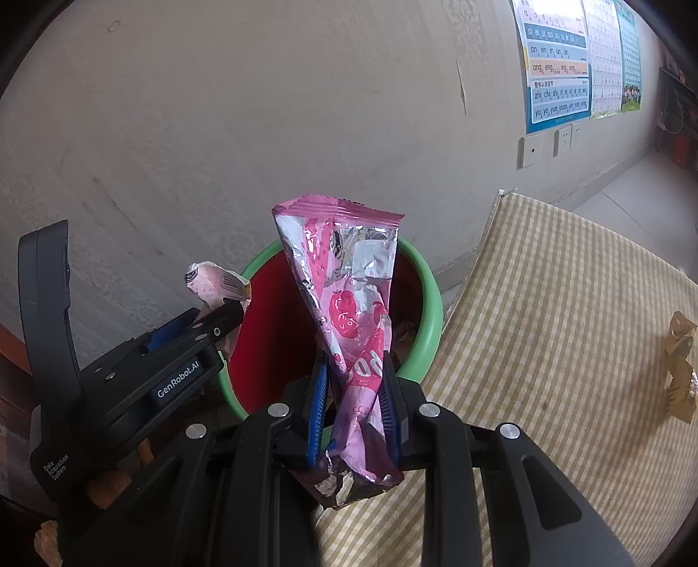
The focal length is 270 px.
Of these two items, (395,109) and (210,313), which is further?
(395,109)

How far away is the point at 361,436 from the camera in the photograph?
81 mm

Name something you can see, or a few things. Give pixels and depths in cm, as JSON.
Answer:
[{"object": "checked tablecloth", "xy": [545, 305], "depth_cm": 20.0}, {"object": "pink foil wrapper", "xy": [349, 284], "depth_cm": 11.4}]

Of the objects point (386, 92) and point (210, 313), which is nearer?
point (210, 313)

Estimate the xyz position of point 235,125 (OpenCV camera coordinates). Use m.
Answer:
(-0.153, -0.228, 0.286)

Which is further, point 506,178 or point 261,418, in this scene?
point 506,178

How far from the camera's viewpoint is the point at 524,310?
208mm

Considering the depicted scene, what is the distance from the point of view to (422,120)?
1.215 ft

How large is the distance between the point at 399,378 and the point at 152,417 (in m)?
0.103

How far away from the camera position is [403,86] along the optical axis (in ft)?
1.037

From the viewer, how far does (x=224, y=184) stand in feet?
1.124

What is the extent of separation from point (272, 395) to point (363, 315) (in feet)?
0.860

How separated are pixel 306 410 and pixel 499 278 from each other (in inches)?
8.97

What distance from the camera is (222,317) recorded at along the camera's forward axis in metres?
0.160

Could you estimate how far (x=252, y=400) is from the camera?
0.866 feet

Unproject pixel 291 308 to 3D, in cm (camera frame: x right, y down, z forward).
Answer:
(-8.2, 1.9, 37.5)

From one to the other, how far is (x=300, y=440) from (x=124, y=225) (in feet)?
1.459

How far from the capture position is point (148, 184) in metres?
0.285
